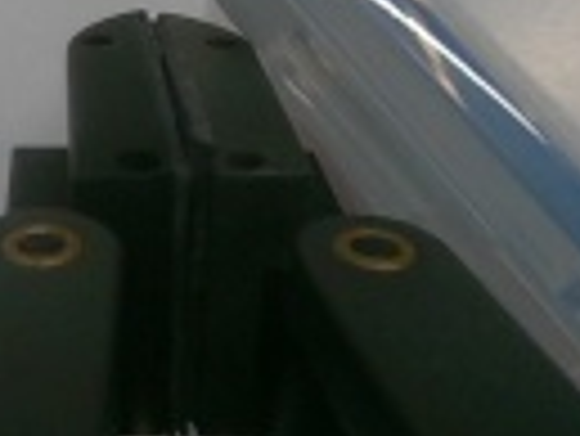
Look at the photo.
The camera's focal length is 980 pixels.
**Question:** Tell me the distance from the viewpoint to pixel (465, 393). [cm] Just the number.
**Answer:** 6.8

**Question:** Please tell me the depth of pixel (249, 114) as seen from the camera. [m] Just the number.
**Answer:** 0.101

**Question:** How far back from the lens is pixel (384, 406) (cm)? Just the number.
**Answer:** 6.7

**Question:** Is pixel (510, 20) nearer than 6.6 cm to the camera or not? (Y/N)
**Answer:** N

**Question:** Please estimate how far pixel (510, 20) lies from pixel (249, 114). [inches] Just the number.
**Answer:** 2.8

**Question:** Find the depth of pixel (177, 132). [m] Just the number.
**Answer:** 0.096

